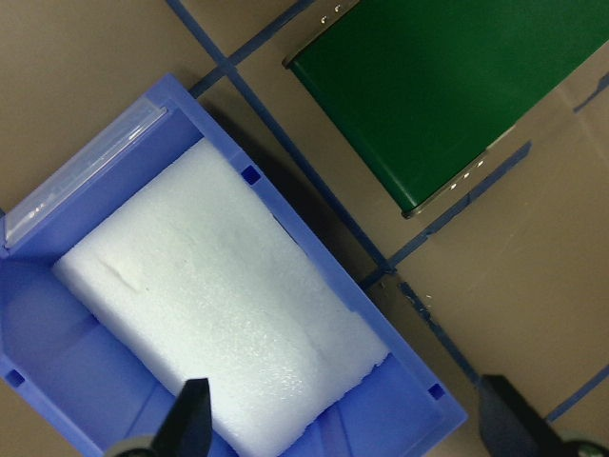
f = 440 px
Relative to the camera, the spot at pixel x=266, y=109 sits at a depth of 16 in.
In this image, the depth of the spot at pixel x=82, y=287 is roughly 15 in.
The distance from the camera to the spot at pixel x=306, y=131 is 16 in.
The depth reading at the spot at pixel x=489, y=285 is 17 in.
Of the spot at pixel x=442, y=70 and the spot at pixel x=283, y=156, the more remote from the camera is the spot at pixel x=283, y=156.
